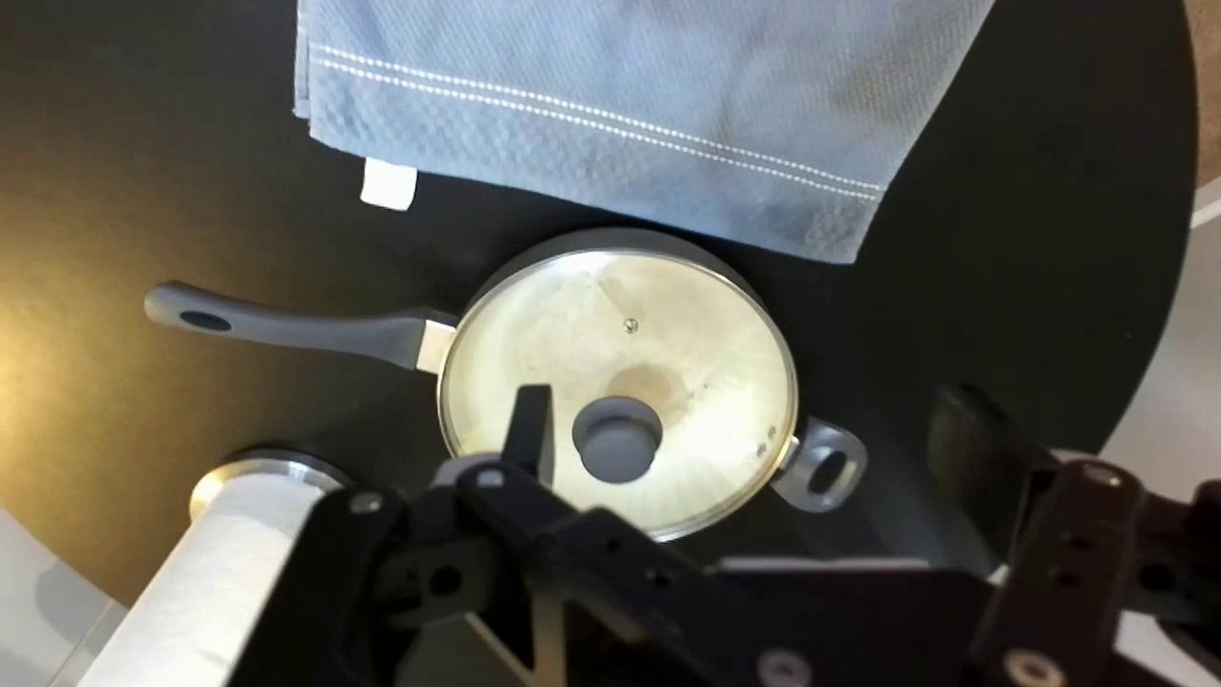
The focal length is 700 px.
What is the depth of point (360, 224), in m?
0.536
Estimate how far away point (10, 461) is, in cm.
64.8
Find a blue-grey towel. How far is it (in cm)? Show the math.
Position in the image: (718, 117)
Endpoints: (311, 131), (919, 131)
Size in the image = 919 − 311 = 608 px
Real size ≈ 43.3 cm
Distance from the camera = focal length × real size / size in the image = 700 × 43.3 / 608 = 49.9 cm
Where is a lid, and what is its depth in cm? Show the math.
Position in the image: (612, 322)
Endpoints: (463, 318), (787, 444)
Size in the image = √((787 − 463)² + (444 − 318)²) = 348 px
Real size ≈ 26.3 cm
Distance from the camera = focal length × real size / size in the image = 700 × 26.3 / 348 = 52.9 cm
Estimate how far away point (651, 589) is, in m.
0.083
